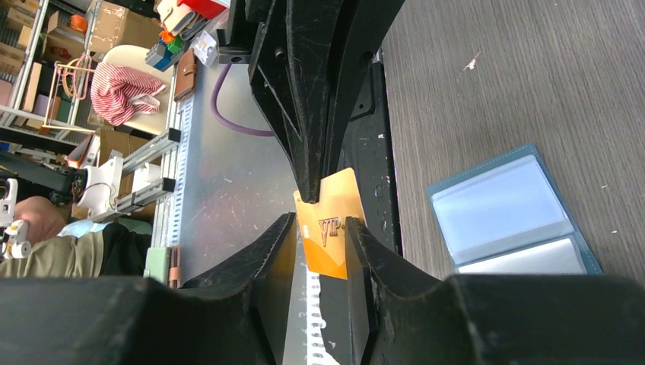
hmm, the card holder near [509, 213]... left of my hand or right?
Right.
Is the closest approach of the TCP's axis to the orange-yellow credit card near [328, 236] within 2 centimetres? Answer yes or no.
No.
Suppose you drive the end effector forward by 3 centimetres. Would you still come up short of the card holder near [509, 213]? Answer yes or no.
Yes.
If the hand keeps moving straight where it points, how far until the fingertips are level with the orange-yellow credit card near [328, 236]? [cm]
1 centimetre.
